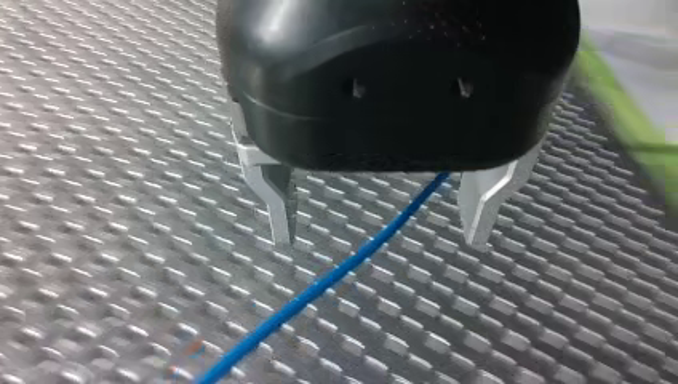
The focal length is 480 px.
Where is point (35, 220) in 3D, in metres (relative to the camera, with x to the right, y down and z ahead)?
(-0.150, 0.006, 0.237)

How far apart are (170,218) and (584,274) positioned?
0.223 meters

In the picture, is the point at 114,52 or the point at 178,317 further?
the point at 114,52

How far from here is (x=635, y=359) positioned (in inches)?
9.17

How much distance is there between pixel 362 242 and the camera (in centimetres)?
25.9

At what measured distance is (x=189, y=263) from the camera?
0.762ft

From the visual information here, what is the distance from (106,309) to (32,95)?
0.177 meters

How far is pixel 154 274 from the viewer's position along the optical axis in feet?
0.738

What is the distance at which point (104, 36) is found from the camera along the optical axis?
0.371 metres

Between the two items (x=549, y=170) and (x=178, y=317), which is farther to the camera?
(x=549, y=170)

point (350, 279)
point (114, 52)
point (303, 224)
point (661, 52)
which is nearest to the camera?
point (350, 279)

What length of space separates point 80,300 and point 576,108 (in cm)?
37.7

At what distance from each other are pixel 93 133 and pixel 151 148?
3.5 centimetres

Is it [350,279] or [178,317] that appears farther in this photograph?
[350,279]

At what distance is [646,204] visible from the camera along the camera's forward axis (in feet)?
1.051

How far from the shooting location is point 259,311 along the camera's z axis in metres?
0.220

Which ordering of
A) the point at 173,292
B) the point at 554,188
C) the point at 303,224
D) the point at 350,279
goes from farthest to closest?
the point at 554,188 → the point at 303,224 → the point at 350,279 → the point at 173,292

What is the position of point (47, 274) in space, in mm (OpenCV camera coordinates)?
(-132, 30, 217)

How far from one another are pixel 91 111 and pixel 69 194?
7.6 centimetres

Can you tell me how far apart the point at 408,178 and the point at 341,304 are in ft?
0.346

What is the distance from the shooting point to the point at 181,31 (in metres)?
0.394

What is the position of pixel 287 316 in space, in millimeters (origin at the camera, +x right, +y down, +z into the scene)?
(-26, 49, 220)

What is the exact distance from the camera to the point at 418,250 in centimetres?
26.1
